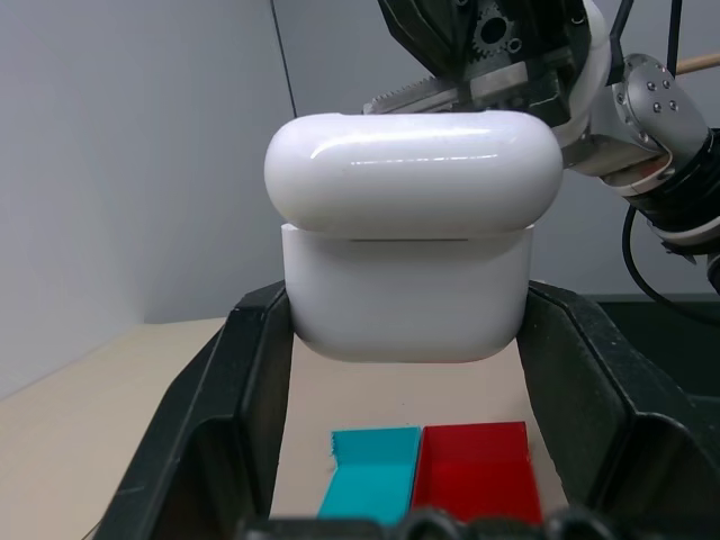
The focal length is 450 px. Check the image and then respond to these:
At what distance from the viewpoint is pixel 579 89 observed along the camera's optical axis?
0.179 meters

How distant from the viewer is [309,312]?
8.8 centimetres

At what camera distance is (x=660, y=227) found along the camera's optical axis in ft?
0.917

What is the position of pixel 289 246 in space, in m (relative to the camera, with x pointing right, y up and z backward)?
(-0.014, 0.005, -0.086)

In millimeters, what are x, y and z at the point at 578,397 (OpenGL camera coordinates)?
(34, -20, -68)

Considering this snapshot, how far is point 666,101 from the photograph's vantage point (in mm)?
235

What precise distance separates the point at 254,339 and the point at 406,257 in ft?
0.102

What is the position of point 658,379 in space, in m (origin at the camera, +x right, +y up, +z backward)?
(0.041, -0.015, -0.061)

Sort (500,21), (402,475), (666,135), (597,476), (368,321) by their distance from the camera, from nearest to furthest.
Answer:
1. (597,476)
2. (368,321)
3. (500,21)
4. (666,135)
5. (402,475)

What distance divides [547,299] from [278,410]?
0.173 feet

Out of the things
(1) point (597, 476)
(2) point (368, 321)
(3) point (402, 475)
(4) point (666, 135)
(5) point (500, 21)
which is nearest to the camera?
(1) point (597, 476)

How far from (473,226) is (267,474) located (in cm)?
5.2

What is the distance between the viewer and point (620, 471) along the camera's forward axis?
0.061m

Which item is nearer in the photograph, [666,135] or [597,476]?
[597,476]

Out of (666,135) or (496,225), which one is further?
(666,135)

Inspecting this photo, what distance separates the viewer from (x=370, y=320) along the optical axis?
8.7cm

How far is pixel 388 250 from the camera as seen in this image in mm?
82

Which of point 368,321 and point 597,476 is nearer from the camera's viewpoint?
point 597,476

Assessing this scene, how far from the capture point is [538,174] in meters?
0.069

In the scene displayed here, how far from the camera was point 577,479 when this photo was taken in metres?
0.068

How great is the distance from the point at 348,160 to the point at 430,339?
0.039 meters

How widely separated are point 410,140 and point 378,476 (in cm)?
30.4
